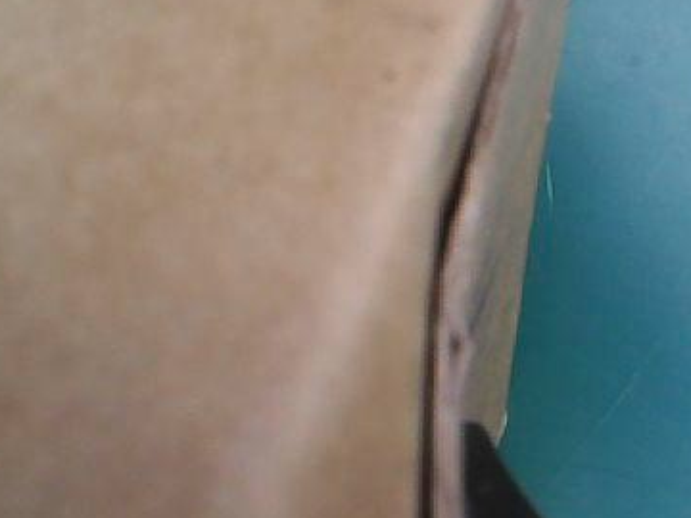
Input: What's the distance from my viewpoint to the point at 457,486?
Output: 10.0 centimeters.
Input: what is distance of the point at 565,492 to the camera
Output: 23.9 centimeters.
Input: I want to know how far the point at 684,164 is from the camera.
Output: 22.9 centimeters.
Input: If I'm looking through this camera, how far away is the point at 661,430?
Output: 23.2 centimeters.
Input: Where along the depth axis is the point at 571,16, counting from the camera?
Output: 23.5 centimeters.
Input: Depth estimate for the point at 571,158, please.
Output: 23.6 centimeters.
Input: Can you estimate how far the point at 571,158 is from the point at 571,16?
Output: 3.6 centimeters.
